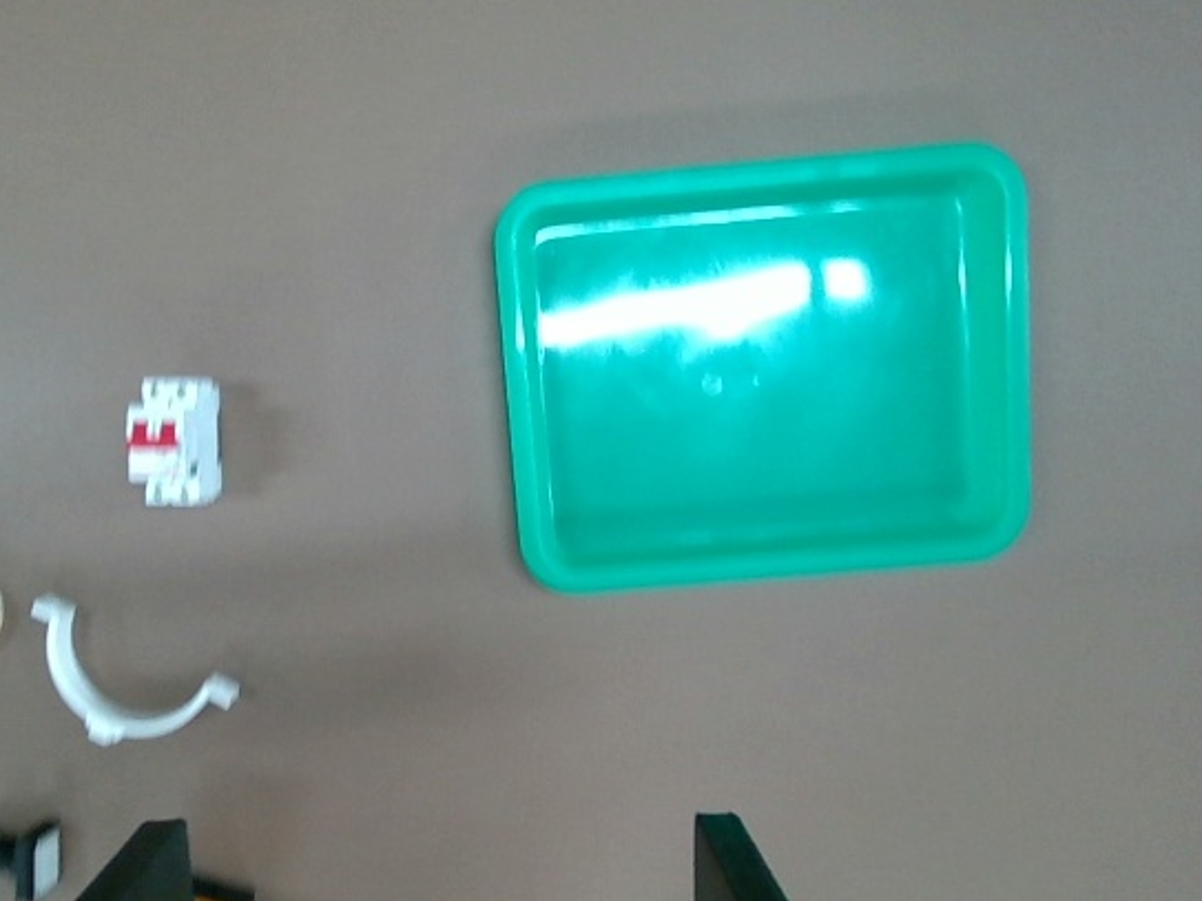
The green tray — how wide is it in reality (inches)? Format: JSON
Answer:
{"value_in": 13.1}
